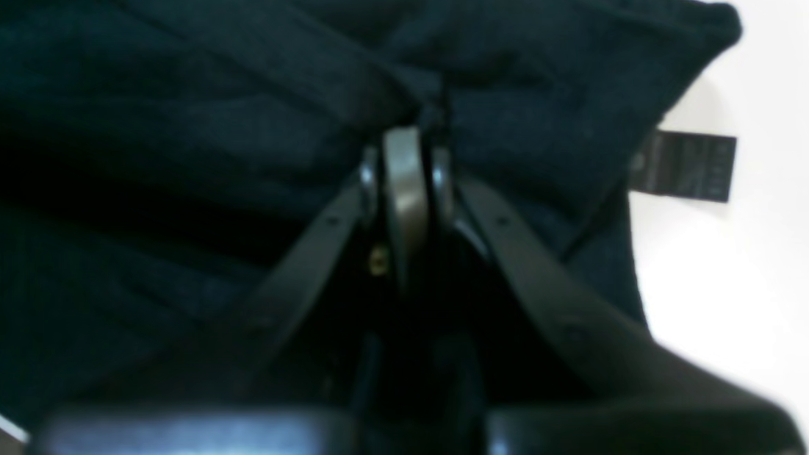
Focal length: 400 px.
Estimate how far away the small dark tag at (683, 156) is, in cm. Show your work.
Real span: about 2.1 cm
Opposite edges: (678, 196), (686, 133)
Span in the image = sqrt((686 - 678)^2 + (196 - 133)^2) = 64 px
Distance = focal length * real span / span in the image = 400 * 2.1 / 64 = 13.1 cm
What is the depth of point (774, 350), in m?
0.13
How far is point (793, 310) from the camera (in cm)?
13.2
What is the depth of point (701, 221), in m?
0.13
